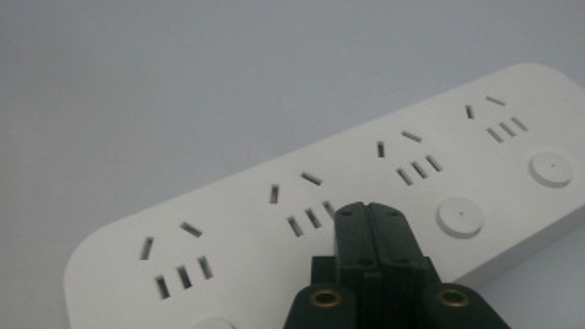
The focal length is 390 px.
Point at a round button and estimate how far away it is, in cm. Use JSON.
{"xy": [458, 213], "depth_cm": 12.3}
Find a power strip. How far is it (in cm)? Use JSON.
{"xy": [501, 160], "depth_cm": 13.7}
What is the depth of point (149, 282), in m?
0.109
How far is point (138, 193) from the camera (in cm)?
16.2
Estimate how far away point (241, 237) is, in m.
0.118
